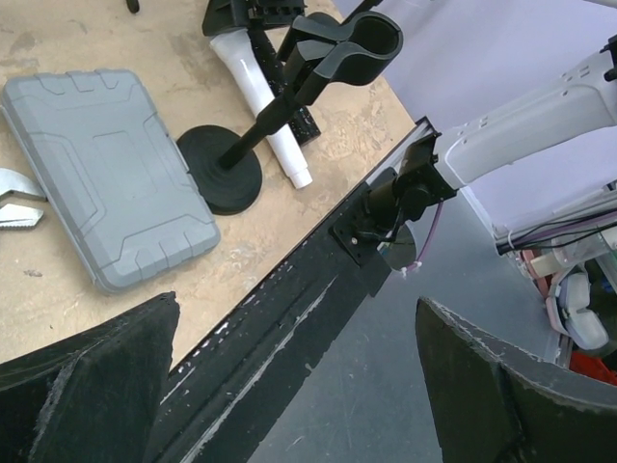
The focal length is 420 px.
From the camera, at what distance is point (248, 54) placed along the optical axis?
492mm

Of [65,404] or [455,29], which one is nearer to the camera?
[65,404]

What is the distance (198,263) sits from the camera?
1.422 ft

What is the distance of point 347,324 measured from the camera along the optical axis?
0.52 metres

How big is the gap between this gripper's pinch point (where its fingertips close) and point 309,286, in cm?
36.1

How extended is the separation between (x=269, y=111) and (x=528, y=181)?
0.60m

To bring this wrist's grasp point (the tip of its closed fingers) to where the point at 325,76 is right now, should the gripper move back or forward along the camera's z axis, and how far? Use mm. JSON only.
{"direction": "forward", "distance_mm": 144}

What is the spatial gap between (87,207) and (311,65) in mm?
212

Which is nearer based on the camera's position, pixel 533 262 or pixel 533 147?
pixel 533 147

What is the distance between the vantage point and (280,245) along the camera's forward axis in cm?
50.8

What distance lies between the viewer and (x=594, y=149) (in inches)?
27.54

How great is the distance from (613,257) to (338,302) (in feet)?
3.54

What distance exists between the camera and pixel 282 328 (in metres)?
0.46

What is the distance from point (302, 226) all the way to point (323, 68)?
0.884 ft

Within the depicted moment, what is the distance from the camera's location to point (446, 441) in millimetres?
110

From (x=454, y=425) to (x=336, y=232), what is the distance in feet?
1.50

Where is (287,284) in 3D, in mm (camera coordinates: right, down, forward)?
(-24, 62, 491)

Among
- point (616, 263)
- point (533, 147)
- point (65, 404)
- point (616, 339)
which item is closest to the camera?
point (65, 404)

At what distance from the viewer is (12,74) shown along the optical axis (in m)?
0.38

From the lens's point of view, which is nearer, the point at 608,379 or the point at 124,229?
the point at 124,229

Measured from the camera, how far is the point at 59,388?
0.257ft

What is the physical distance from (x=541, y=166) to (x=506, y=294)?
25.0cm

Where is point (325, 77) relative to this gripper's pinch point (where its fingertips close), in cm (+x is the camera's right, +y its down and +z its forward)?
(1.6, -13.4, 14.4)

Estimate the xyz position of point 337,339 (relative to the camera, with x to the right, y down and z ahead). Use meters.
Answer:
(0.036, 0.132, 0.505)

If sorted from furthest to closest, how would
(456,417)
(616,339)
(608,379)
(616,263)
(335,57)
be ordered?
(608,379) > (616,339) > (616,263) > (335,57) > (456,417)

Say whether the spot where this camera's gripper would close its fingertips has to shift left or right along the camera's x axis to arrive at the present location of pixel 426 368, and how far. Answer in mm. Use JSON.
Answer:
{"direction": "right", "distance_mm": 42}

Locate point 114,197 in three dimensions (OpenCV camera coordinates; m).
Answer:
(-0.164, -0.029, 0.354)
